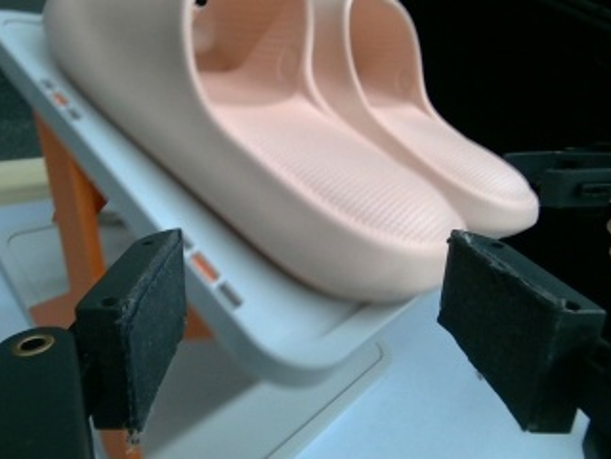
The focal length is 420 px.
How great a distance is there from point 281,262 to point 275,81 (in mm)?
114

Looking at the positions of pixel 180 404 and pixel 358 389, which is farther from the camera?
pixel 358 389

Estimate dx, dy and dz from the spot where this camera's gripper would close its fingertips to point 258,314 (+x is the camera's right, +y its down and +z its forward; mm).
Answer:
(-16, 18, 12)

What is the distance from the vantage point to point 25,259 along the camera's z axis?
293 millimetres

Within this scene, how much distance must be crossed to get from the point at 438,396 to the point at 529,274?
1.095 ft

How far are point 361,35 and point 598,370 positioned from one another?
0.256 m

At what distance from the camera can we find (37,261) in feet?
0.972

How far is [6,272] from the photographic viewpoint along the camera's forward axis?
0.917 feet

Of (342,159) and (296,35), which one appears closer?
(342,159)

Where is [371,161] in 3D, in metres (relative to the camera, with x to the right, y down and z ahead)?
(0.026, -0.027, 0.168)

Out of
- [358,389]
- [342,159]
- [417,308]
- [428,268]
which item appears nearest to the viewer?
[428,268]

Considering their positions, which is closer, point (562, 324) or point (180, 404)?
point (562, 324)

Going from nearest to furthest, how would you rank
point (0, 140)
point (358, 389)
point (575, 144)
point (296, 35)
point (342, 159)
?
1. point (342, 159)
2. point (296, 35)
3. point (358, 389)
4. point (575, 144)
5. point (0, 140)

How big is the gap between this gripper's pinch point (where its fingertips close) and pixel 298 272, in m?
0.026

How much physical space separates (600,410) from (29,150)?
172.3cm

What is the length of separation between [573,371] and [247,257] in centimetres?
9.9

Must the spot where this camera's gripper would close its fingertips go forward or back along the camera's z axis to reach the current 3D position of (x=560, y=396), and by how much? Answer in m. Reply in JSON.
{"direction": "back", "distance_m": 0.041}

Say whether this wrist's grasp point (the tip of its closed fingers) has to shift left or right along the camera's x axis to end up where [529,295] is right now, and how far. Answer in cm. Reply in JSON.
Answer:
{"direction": "right", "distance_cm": 3.7}

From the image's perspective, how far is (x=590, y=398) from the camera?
0.231ft

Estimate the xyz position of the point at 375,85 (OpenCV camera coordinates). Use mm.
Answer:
(48, -101, 293)

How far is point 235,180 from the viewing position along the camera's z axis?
0.142m

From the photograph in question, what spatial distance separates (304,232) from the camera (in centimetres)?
13.3

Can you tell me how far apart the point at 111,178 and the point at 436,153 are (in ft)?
0.521

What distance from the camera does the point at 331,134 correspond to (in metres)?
0.185

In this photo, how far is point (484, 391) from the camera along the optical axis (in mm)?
403

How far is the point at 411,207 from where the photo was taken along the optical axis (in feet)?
0.479

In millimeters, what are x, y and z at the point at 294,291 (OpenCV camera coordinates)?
(-4, 21, 141)
